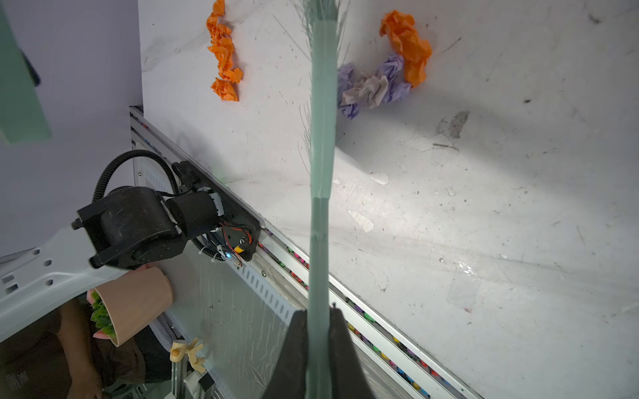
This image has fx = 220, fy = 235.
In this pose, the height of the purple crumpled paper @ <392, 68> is 24 millimeters.
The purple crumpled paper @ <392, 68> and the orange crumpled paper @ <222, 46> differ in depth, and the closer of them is the purple crumpled paper.
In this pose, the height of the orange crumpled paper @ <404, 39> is 23 millimeters.
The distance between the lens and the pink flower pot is 495 millimeters.
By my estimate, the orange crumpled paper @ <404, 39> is 158 millimeters from the camera.
